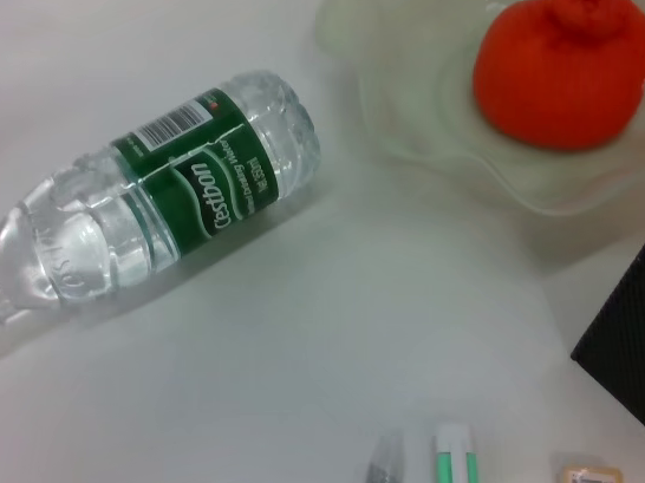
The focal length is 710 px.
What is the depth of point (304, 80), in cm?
40.1
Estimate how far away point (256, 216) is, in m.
0.35
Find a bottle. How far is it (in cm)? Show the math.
Position in the image: (115, 217)
Edges: (89, 153), (151, 274)
Size in the image = sqrt((151 - 89)^2 + (274 - 153)^2) = 136 px
Real size ≈ 5.8 cm
Distance from the camera = focal length * real size / size in the image = 710 * 5.8 / 136 = 30.3 cm
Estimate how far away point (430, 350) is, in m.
0.32
